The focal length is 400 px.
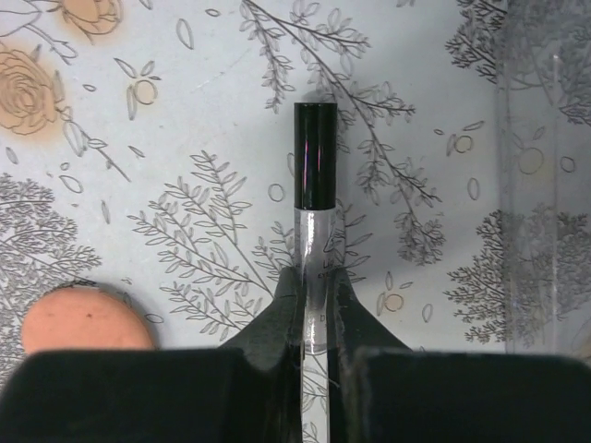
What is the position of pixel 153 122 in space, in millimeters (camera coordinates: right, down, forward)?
(-48, -34, 139)

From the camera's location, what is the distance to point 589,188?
13.4 centimetres

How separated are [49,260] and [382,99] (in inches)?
5.44

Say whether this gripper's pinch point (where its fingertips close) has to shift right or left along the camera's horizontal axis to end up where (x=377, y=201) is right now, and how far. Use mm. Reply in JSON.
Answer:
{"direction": "right", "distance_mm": 21}

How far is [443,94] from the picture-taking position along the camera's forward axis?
5.08 inches

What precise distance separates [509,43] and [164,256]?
0.140 meters

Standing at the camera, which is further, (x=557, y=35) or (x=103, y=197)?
(x=103, y=197)

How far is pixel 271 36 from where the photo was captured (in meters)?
0.128

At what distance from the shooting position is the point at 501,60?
12.4 centimetres

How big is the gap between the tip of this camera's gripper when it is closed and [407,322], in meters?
0.042

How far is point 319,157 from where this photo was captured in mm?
127

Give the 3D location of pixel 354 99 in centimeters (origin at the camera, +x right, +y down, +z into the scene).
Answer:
(2.0, -4.1, 13.2)

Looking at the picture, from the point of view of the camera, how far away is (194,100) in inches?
5.36

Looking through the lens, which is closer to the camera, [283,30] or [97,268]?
[283,30]

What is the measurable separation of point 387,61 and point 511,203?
66 millimetres

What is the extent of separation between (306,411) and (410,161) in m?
0.093

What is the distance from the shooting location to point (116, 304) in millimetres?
156

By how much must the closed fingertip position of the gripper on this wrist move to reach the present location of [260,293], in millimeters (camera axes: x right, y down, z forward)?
(-22, 8, 7)

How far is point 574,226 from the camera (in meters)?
0.139

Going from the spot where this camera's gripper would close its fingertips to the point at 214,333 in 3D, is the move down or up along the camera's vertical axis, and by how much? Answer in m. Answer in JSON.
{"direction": "down", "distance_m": 0.025}

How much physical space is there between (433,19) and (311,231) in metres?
0.078

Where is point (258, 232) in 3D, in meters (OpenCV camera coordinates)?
(-0.014, 0.004, 0.149)

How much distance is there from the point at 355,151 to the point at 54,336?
0.443 feet

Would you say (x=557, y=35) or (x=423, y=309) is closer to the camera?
(x=557, y=35)

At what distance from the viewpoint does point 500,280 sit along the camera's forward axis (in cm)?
14.7
